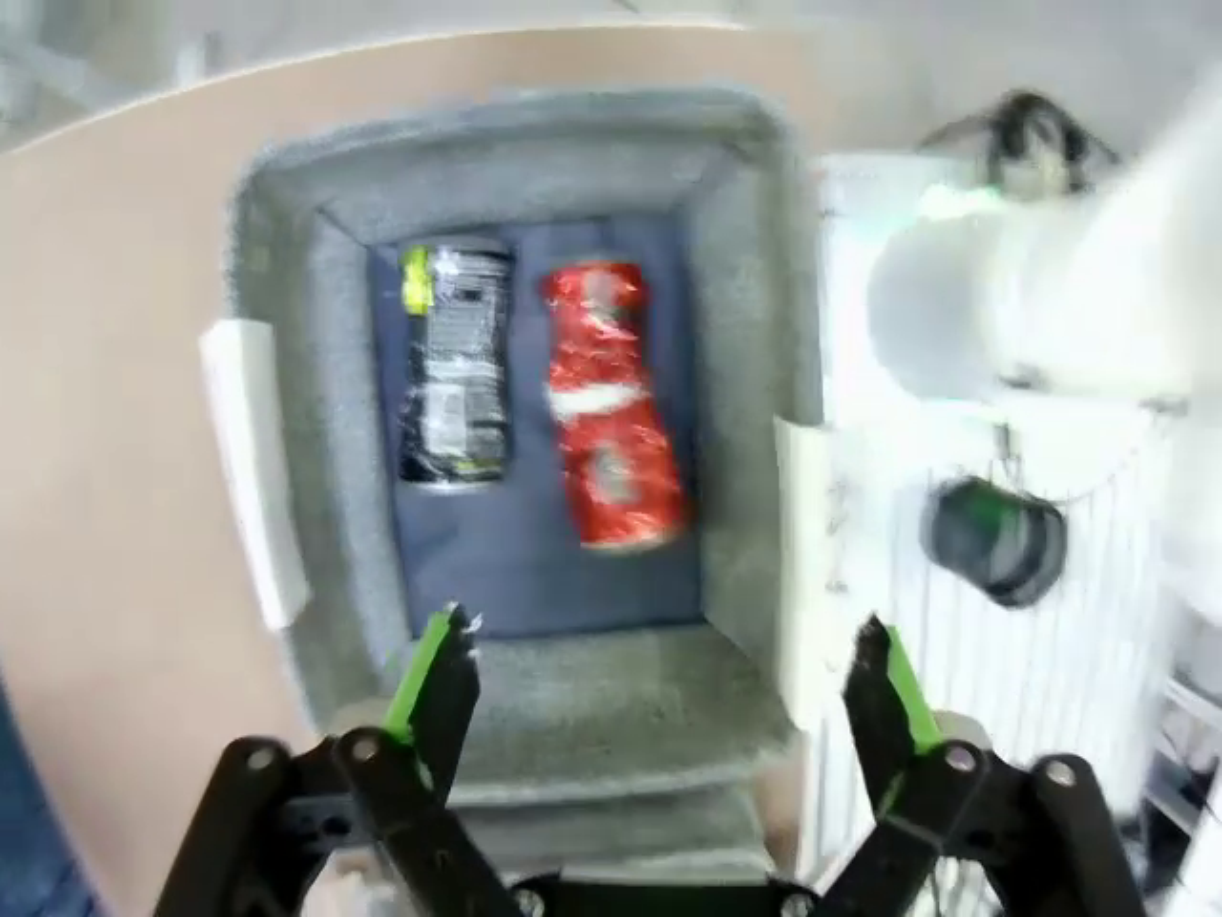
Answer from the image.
<question>Taking depth into account, what's the distance between the red can at pixel [611, 405] and the black can at pixel [453, 365]? No need to be exact. Reply in plain English.</question>
<answer>As the crow flies, the red can at pixel [611, 405] to the black can at pixel [453, 365] is 7 cm.</answer>
<question>For the black can at pixel [453, 365], is its width over 2 cm? (Y/N)</question>
<answer>Y</answer>
<question>Depth to the red can at pixel [611, 405], please. No need to be exact. Reply in plain English.</question>
<answer>The camera is separated from the red can at pixel [611, 405] by 30 cm.</answer>
<question>how long is the black can at pixel [453, 365]
No need to be exact. Reply in plain English.</question>
<answer>The longest measurement of the black can at pixel [453, 365] is around 11 cm.</answer>
